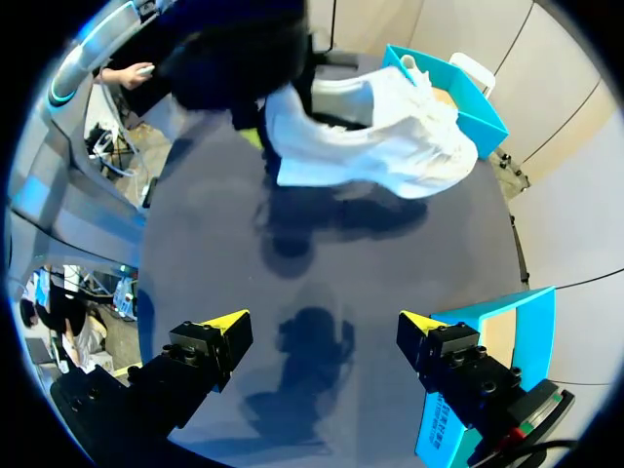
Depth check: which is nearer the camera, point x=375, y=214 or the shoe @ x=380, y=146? shoe @ x=380, y=146
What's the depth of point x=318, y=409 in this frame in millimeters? 284
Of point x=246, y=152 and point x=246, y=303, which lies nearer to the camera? point x=246, y=303
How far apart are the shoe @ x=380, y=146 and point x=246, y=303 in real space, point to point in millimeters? 322
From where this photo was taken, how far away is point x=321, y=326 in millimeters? 331
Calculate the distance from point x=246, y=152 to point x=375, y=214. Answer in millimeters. 322
